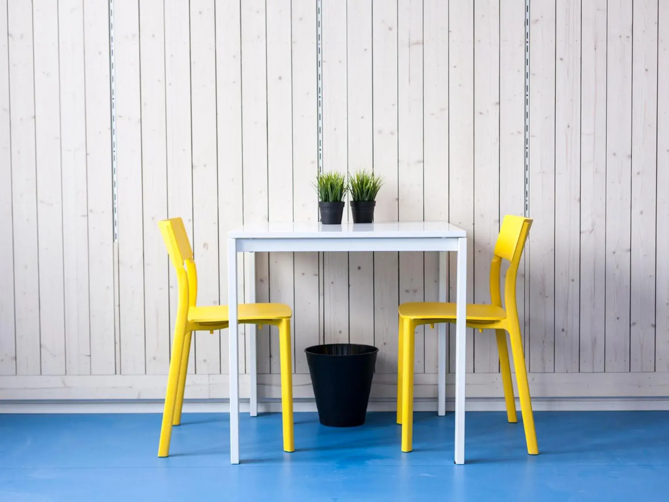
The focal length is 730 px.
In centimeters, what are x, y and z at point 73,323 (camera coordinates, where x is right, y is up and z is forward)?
(-120, -33, 334)

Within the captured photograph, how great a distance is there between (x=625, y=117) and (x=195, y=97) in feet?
6.35

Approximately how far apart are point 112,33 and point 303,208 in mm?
1163

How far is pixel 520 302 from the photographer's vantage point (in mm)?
3312

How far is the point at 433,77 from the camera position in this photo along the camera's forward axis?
325 centimetres

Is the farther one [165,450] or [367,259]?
[367,259]

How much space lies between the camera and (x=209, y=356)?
11.0ft

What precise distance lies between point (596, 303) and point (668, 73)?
1074mm

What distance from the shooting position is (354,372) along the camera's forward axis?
296 centimetres

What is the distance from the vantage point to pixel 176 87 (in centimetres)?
328

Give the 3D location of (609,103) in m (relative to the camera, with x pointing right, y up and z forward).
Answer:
(1.23, 0.66, 3.25)

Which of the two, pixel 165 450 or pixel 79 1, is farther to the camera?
pixel 79 1

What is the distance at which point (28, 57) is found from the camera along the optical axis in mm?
3277

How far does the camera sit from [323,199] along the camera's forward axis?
3000 mm

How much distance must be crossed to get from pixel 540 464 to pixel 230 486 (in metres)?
1.09

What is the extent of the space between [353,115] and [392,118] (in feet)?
0.58

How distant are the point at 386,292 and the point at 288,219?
0.56 meters

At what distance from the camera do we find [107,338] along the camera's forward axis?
3344 mm

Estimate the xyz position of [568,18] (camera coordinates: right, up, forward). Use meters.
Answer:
(1.04, 1.04, 3.23)

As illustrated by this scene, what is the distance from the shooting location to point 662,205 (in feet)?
10.7

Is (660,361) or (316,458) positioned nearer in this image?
(316,458)
